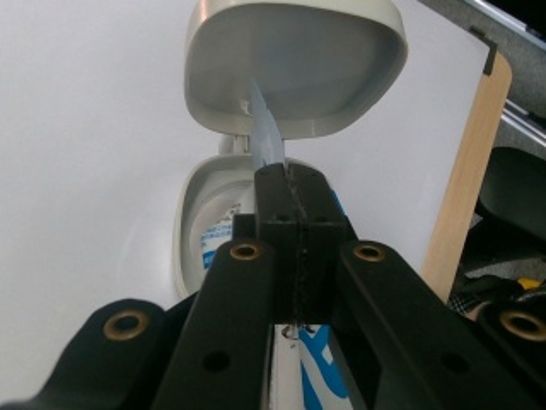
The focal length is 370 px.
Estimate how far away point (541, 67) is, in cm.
136.9
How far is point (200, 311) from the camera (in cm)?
6.2
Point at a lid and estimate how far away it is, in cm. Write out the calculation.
Pixel: (319, 48)
Opposite edges: (186, 69), (400, 69)
Span in the image = 400 − 186 = 214 px
True span ≈ 7.5 cm
Depth = focal length × true span / span in the image = 370 × 7.5 / 214 = 13.0 cm
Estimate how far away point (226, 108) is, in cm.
15.6
